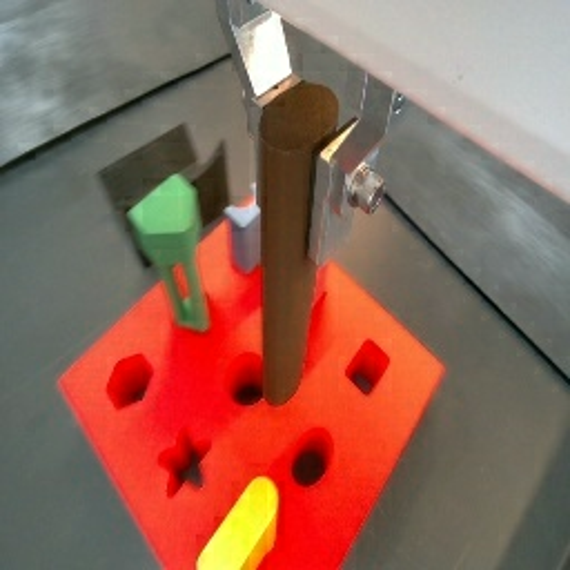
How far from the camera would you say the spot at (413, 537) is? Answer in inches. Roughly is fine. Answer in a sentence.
The range from the camera to the spot at (413, 537) is 11 inches.
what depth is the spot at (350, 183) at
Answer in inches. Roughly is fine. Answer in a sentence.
From the lens, the spot at (350, 183) is about 4 inches away.
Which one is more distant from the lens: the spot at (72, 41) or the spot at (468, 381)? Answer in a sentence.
Checking the spot at (72, 41) against the spot at (468, 381), the farther from the camera turns out to be the spot at (72, 41).
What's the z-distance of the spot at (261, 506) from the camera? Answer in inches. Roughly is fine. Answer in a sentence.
The camera is separated from the spot at (261, 506) by 6 inches.
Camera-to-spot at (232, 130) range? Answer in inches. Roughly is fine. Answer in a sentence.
The camera depth at the spot at (232, 130) is 20 inches.
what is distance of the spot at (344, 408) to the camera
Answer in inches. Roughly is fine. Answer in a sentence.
The distance from the camera to the spot at (344, 408) is 11 inches.
